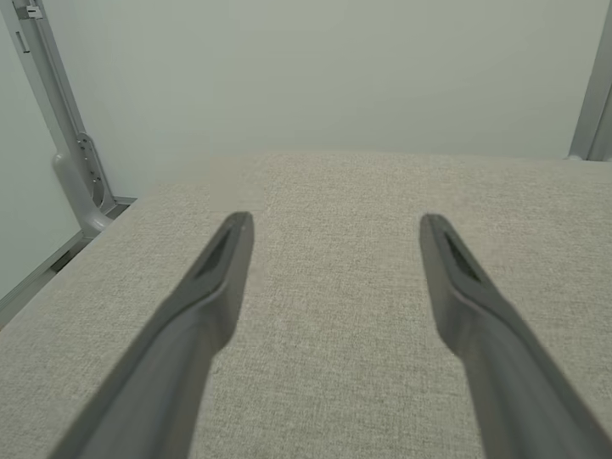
Which is closer to where the photo was taken from, point x=159, y=394 or point x=84, y=359?
(a) point x=84, y=359
(b) point x=159, y=394
b
Please tell me the depth of point x=414, y=58 as seen from the camera.
(a) 110.3 centimetres
(b) 65.0 centimetres
b
Tell me the distance between point x=83, y=14 and point x=474, y=355.
(a) 30.2 centimetres
(b) 51.8 centimetres
(c) 17.7 centimetres
(d) 88.7 centimetres
d
From the camera's viewpoint, is point x=518, y=433 closer in than point x=201, y=126?
(a) No
(b) Yes
b
What's the range from the camera to point x=474, y=355?
(a) 7.7 centimetres
(b) 3.6 centimetres
a
Please report the distance between the lens and point x=83, y=14.
(a) 227.1 centimetres
(b) 128.8 centimetres
(c) 73.0 centimetres
(d) 41.4 centimetres
c
